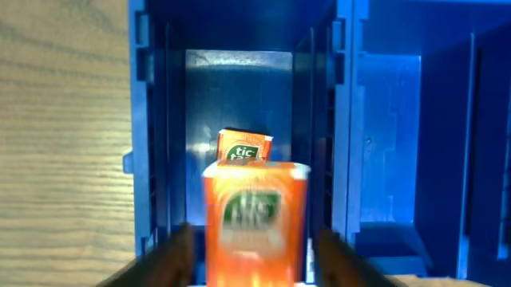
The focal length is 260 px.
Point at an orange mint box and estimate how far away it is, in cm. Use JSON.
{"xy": [242, 144], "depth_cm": 17.6}
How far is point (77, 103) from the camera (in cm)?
19.1
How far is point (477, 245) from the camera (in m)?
0.157
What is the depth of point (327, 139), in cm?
12.8
